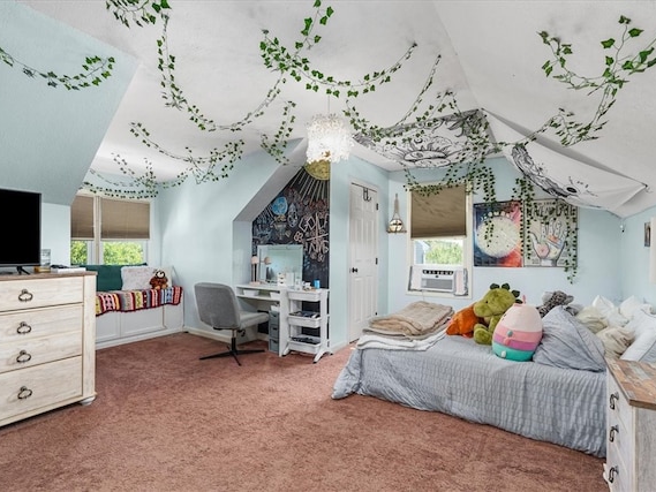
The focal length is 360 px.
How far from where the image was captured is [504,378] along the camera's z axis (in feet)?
7.75

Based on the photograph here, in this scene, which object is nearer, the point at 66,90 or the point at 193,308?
the point at 66,90

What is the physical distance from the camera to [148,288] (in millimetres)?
4935

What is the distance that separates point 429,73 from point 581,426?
237cm

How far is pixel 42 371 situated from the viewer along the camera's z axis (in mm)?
2429

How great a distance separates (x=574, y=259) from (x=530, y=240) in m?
0.48

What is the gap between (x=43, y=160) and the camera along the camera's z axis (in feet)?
9.01

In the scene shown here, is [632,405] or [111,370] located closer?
[632,405]

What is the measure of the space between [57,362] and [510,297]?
11.5 ft

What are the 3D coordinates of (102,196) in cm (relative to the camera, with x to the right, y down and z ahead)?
(-326, -72, 508)

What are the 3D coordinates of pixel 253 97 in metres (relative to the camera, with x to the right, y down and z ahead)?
(-0.59, -1.17, 2.78)

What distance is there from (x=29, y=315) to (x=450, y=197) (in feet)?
14.9

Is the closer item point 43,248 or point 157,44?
point 157,44

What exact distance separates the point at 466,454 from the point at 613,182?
204 centimetres

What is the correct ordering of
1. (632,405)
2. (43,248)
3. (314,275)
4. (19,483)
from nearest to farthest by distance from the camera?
1. (632,405)
2. (19,483)
3. (43,248)
4. (314,275)

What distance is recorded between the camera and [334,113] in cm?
311

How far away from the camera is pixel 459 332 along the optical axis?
3.08 m

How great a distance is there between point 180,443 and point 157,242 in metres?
4.09

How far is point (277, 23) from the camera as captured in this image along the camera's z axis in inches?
74.1

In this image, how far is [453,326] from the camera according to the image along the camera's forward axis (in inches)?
122

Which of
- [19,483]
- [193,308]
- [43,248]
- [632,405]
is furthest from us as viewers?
[193,308]

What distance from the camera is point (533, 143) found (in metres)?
2.66

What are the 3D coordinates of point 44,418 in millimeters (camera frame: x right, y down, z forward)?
(-1990, 1212, 2460)
